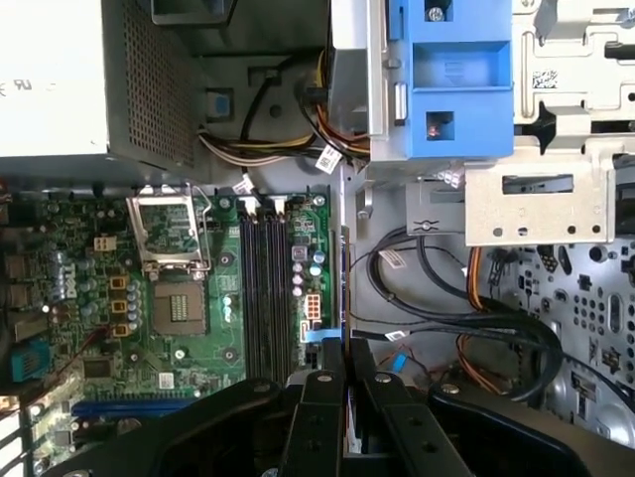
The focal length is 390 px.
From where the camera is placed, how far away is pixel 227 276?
0.303 metres

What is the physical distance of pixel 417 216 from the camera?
25.8 cm

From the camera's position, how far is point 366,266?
1.034 feet

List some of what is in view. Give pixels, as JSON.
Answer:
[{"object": "ram", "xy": [344, 288]}]

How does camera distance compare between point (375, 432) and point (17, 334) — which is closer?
point (375, 432)

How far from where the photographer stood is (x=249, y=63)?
11.88 inches

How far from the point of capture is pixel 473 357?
0.317 m

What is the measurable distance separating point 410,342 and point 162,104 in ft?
0.811

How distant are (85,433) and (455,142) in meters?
0.340

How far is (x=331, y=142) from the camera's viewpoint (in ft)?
0.866

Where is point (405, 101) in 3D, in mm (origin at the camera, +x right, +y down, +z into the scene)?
(33, -54, 149)

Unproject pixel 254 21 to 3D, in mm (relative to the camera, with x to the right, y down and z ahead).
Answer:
(-39, -136, 239)

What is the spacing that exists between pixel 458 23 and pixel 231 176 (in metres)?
0.206

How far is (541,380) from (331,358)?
0.152 m

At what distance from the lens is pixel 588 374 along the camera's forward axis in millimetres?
232

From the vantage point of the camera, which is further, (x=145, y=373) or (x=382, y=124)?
(x=145, y=373)

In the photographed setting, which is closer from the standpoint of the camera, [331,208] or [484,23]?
[484,23]

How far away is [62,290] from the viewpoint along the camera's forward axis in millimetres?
301
